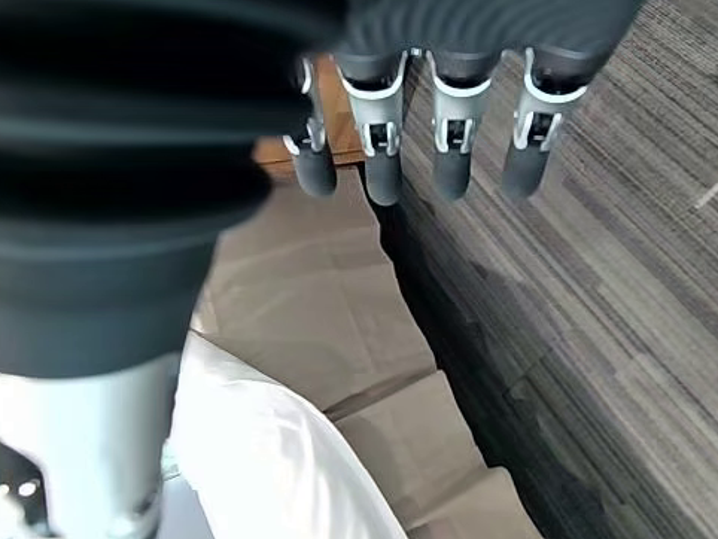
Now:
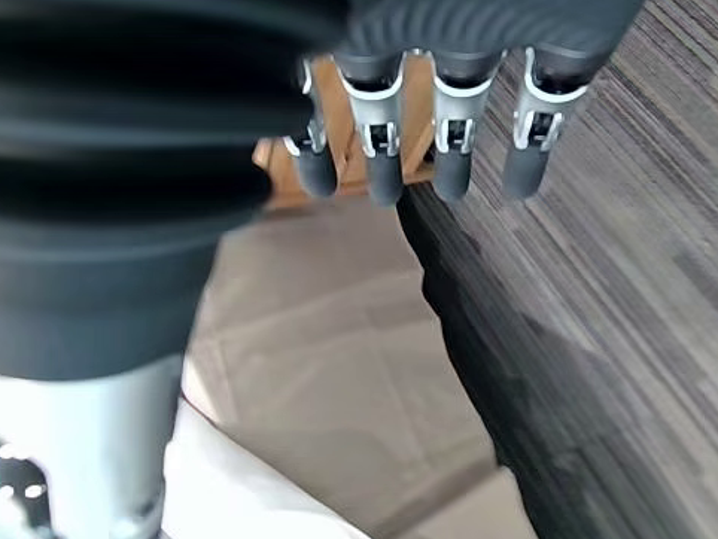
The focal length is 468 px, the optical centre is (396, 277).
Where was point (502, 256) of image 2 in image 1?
[449, 214]
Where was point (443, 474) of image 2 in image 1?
[387, 376]
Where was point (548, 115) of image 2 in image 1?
on the gripper
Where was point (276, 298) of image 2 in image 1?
[254, 247]
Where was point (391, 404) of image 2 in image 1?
[346, 325]
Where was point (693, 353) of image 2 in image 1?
[590, 264]
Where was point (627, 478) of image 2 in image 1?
[564, 392]
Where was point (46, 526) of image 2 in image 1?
on the gripper
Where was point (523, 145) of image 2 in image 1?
on the gripper
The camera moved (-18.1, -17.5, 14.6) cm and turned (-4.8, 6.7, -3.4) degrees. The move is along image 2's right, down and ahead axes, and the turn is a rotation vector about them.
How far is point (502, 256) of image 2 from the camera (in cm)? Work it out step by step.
Match in image 1: (449, 214)
Lens distortion: small
With the camera's turn undone = (449, 214) rotated by (4.8, -6.7, 3.4) degrees = (399, 176)
Disparity in x = 399 - 502 = -103 px
Pixels from centre = 399 - 396 = 3 px
Depth = (focal length * move right - pixels from centre * move ahead) / disparity = (468 * (-18.1) - 3 * 14.6) / (-103) = (-8470.8 - 43.8) / (-103) = -8514.6 / (-103) = 82.7 cm
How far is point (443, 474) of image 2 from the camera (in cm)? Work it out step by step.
Match in image 1: (387, 376)
Lens distortion: small
With the camera's turn undone = (387, 376) rotated by (4.8, -6.7, 3.4) degrees = (328, 334)
Disparity in y = 334 - 474 = -140 px
Pixels from centre = 334 - 277 = 57 px
Depth = (focal length * move down - pixels from centre * move ahead) / disparity = (468 * (-17.5) - 57 * 14.6) / (-140) = (-8190 - 832.2) / (-140) = -9022.2 / (-140) = 64.4 cm
